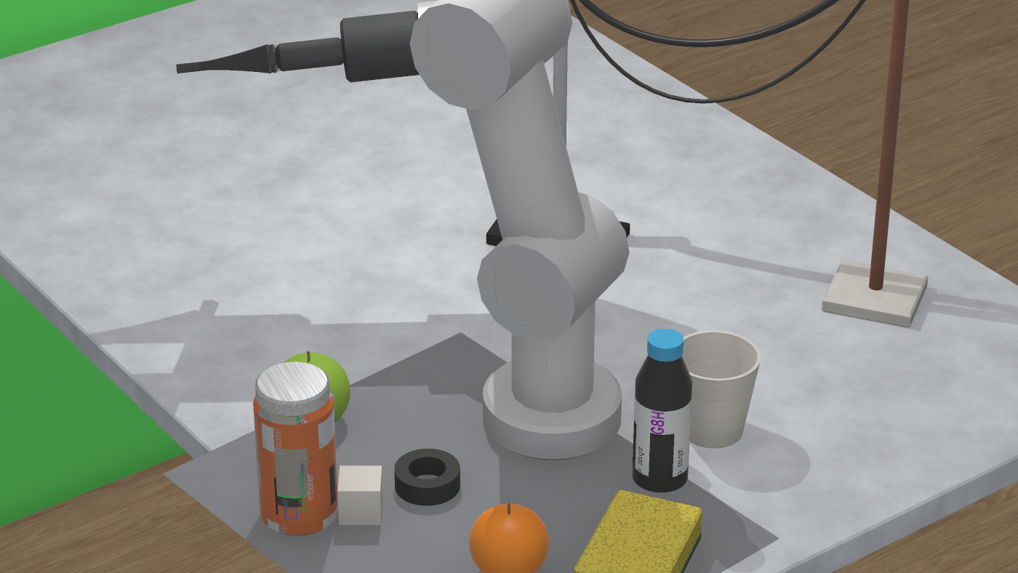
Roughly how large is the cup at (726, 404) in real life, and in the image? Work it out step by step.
Real size ≈ 10.1 cm
Endpoints: (719, 331), (730, 445)
Apparent size = √((730 - 719)² + (445 - 331)²) = 115 px
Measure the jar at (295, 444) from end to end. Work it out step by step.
Real size ≈ 14.6 cm
Endpoints: (290, 362), (301, 535)
Apparent size = √((301 - 290)² + (535 - 362)²) = 173 px
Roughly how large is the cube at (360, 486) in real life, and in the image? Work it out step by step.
Real size ≈ 4.8 cm
Endpoints: (360, 466), (360, 524)
Apparent size = 524 - 466 = 58 px
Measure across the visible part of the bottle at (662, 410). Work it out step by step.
Real size ≈ 4.7 cm
Endpoints: (634, 409), (690, 411)
Apparent size = √((690 - 634)² + (411 - 409)²) = 56 px
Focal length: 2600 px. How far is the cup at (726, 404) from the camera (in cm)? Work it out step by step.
Distance = focal length · real size / apparent size = 2600 · 10.1 / 115 = 228.3 cm
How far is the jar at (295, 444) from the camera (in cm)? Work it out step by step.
Distance = focal length · real size / apparent size = 2600 · 14.6 / 173 = 219.4 cm
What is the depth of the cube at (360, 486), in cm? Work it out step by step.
Distance = focal length · real size / apparent size = 2600 · 4.8 / 58 = 215.2 cm
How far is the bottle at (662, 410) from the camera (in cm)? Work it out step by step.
Distance = focal length · real size / apparent size = 2600 · 4.7 / 56 = 218.2 cm
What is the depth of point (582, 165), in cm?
268.3
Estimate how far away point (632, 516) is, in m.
2.134
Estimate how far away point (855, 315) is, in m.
2.439
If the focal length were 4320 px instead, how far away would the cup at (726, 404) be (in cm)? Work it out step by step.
Distance = focal length · real size / apparent size = 4320 · 10.1 / 115 = 379.4 cm
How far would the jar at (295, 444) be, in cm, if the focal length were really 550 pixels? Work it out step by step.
Distance = focal length · real size / apparent size = 550 · 14.6 / 173 = 46.4 cm
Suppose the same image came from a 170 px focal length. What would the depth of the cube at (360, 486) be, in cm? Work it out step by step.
Distance = focal length · real size / apparent size = 170 · 4.8 / 58 = 14.1 cm
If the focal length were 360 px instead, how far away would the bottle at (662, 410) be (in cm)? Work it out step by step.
Distance = focal length · real size / apparent size = 360 · 4.7 / 56 = 30.2 cm
